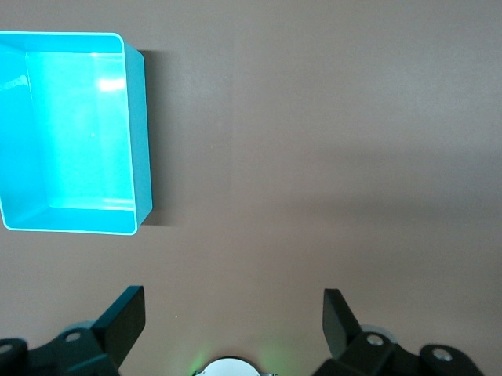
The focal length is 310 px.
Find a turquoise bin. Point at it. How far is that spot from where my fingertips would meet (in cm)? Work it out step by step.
Where the fingertips would meet: pixel (234, 306), depth ≈ 16.4 cm
Turquoise bin: pixel (140, 133), depth ≈ 55.0 cm
Forward = object depth - fingertip depth = 55.0 - 16.4 = 38.6 cm
Right of the fingertips ≈ -19.4 cm
Down from the fingertips ≈ -16.7 cm
Total distance = √(forward² + right² + down²) = √(38.6² + (-19.4)² + (-16.7)²) = 46.3 cm
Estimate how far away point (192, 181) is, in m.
0.60
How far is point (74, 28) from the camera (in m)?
0.54
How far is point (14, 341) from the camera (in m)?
0.10
